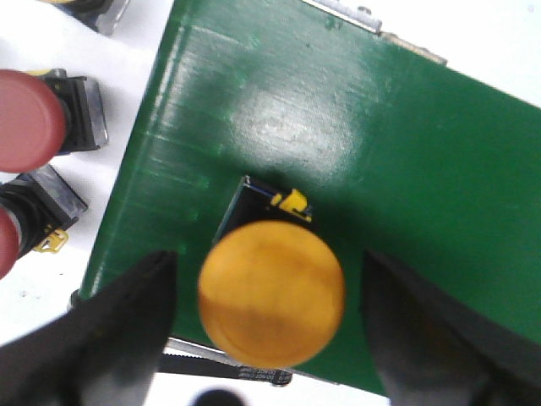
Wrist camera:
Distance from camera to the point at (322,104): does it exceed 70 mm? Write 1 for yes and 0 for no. 1
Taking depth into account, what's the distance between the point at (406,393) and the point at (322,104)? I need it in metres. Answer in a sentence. The estimated distance from the point at (322,104) to the point at (406,393) is 0.11 m.
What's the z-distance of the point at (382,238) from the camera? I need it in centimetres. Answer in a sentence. In camera coordinates, the point at (382,238) has a depth of 19 cm.
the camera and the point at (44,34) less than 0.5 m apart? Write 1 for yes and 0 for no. 1
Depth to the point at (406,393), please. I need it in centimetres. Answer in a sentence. Seen from the camera, the point at (406,393) lies at a depth of 10 cm.
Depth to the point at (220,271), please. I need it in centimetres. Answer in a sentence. The point at (220,271) lies at roughly 11 cm from the camera.
